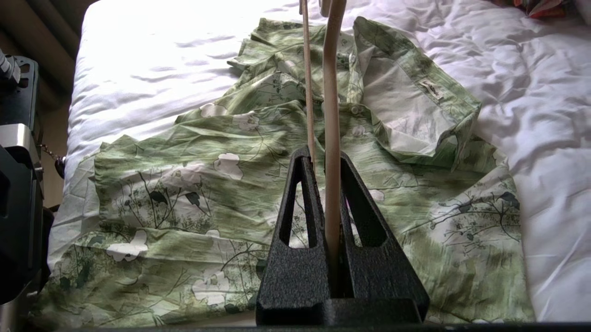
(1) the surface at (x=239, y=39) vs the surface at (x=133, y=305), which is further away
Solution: the surface at (x=239, y=39)
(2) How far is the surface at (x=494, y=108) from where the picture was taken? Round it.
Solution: 19 in
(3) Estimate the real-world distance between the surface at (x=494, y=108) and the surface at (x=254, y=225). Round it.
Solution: 17 in
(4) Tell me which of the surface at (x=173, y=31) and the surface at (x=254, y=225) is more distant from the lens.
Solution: the surface at (x=173, y=31)
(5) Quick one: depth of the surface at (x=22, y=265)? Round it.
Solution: 16 in
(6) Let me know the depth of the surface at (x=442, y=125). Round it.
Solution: 19 in
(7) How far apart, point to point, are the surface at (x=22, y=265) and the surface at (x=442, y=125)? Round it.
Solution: 25 in
